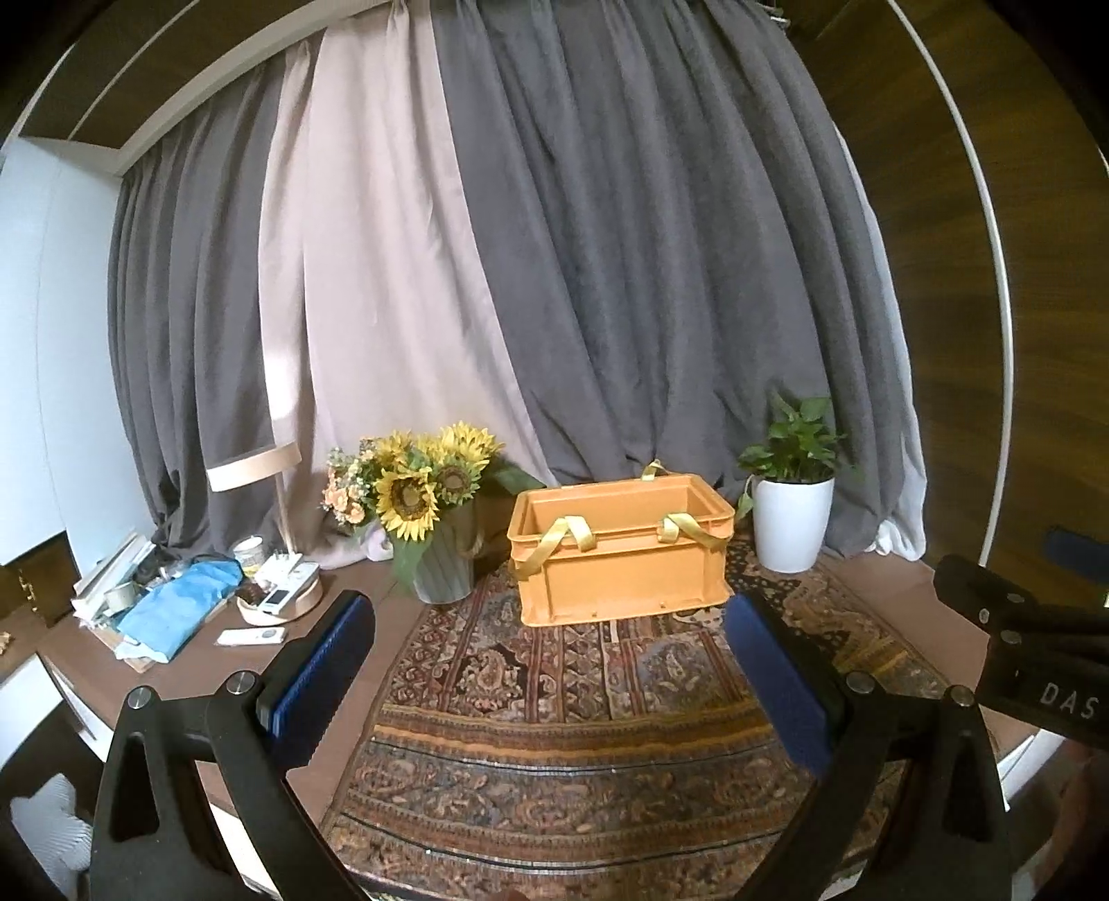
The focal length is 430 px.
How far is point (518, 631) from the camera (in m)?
0.55
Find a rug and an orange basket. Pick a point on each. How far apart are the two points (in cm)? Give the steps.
Rug: at (602, 762), depth ≈ 32.8 cm
Orange basket: at (606, 549), depth ≈ 51.9 cm
Offset across the image ≈ 17.6 cm
Depth offset = 51.9 − 32.8 = 19.1 cm
Straight-line distance = √(offset across the image² + depth offset²) = √(17.6² + 19.1²) = 26.0 cm
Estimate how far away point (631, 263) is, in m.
0.65
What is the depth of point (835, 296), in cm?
49.5
